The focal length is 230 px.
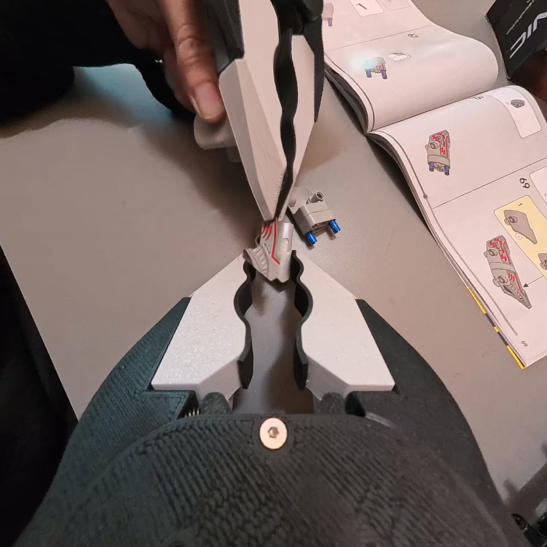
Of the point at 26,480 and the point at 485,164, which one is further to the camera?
the point at 485,164

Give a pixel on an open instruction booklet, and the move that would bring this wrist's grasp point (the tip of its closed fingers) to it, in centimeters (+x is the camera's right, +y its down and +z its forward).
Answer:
(444, 148), offset (12.7, -7.9, 1.8)

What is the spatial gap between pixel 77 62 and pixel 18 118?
0.07 m

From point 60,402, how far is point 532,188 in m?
0.35

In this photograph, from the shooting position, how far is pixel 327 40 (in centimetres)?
21.3

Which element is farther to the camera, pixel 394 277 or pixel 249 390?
pixel 394 277

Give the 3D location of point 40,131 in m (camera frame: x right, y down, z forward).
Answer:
(-0.179, -0.109, 0.176)

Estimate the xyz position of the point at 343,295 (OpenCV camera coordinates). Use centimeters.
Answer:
(2.9, 0.9, 9.5)

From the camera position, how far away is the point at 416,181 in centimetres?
16.6

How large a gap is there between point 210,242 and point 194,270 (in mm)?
22

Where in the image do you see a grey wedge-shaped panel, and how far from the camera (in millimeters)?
[270, 254], 123 millimeters

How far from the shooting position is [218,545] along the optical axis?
0.120 feet

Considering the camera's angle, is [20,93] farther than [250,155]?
Yes

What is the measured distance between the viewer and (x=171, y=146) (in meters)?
0.18

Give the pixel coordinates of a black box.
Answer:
(521, 32)

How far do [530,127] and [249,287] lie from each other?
0.25 metres

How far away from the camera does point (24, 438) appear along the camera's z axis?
124 mm

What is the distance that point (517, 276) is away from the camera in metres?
0.16

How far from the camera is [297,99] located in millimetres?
121

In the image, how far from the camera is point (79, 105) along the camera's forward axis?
184 millimetres
